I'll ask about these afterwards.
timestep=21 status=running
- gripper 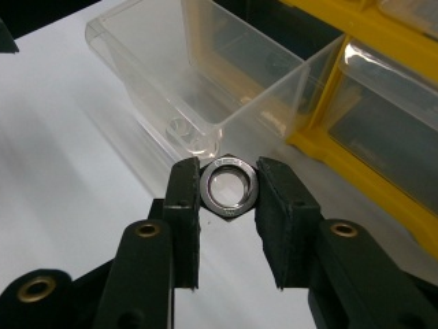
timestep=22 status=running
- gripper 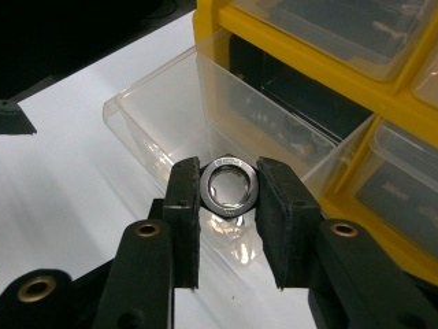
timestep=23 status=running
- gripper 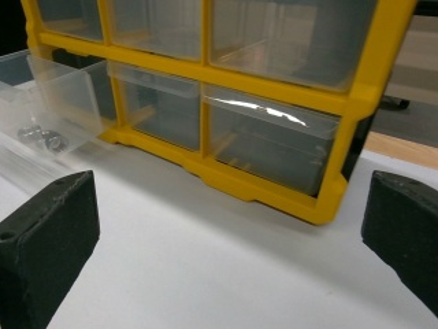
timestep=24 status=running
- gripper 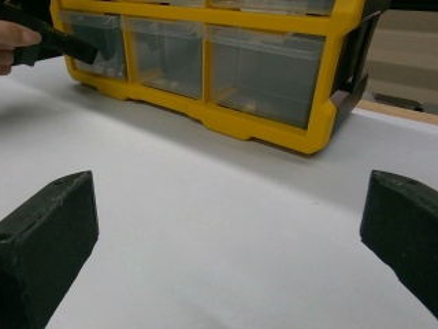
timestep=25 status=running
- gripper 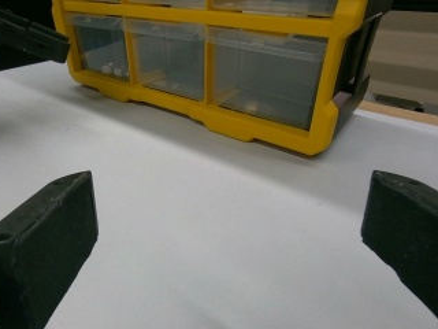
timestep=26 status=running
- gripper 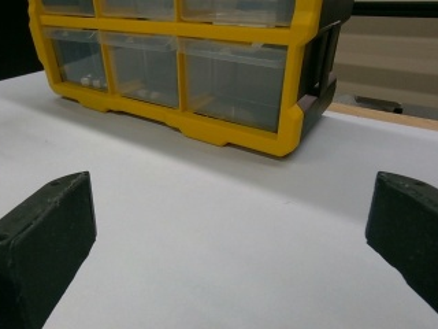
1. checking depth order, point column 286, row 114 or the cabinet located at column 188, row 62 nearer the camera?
point column 286, row 114
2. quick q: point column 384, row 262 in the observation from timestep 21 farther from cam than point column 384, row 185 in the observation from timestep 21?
nope
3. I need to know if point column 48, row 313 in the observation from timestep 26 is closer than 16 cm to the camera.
yep
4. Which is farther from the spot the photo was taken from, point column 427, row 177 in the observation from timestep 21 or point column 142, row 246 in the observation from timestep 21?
point column 427, row 177 in the observation from timestep 21
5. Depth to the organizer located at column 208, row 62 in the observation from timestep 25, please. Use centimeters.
30.5
